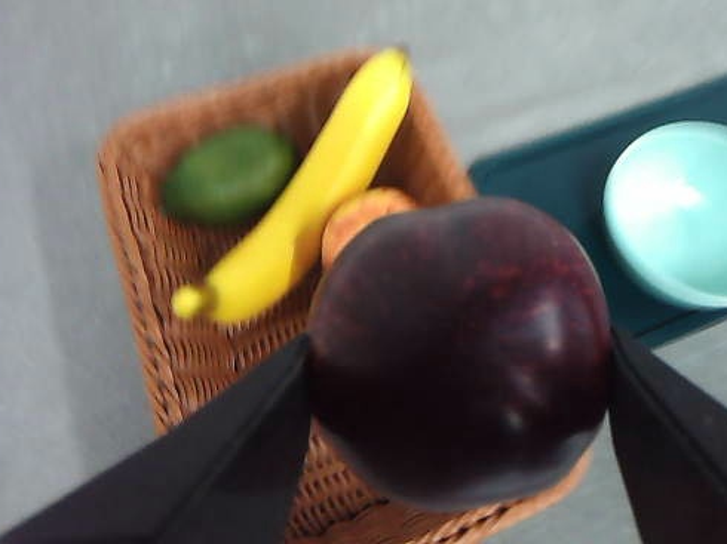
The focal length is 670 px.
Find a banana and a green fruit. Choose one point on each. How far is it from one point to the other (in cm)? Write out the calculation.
Banana: at (310, 196), depth ~ 39.2 cm
Green fruit: at (230, 174), depth ~ 39.3 cm
Difference across the image ~ 4.8 cm
Depth difference = 39.3 - 39.2 = 0.1 cm
Straight-line distance = sqrt(difference across the image**2 + depth difference**2) = sqrt(4.8**2 + 0.1**2) = 4.8 cm
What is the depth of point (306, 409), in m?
0.111
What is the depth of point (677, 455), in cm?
8.7
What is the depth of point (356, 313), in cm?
10.6
